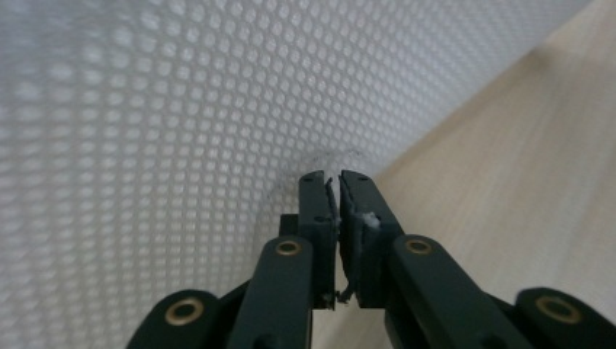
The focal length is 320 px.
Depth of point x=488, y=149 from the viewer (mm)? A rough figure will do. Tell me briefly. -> Around 142 millimeters.
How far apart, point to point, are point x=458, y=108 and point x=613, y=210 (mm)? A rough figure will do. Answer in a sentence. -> It comes to 74 millimeters.
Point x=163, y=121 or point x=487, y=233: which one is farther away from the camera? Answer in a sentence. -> I'd go with point x=487, y=233.
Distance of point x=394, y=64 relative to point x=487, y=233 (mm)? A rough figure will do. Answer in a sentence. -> The distance is about 78 millimeters.
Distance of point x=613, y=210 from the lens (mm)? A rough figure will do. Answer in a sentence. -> Point x=613, y=210 sits about 128 millimeters away.
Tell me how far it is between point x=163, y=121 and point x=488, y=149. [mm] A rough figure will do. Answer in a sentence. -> It comes to 134 millimeters.
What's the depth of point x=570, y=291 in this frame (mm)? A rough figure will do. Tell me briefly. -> 115 millimeters.
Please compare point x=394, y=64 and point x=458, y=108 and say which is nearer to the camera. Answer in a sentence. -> Point x=394, y=64 is the nearer one.
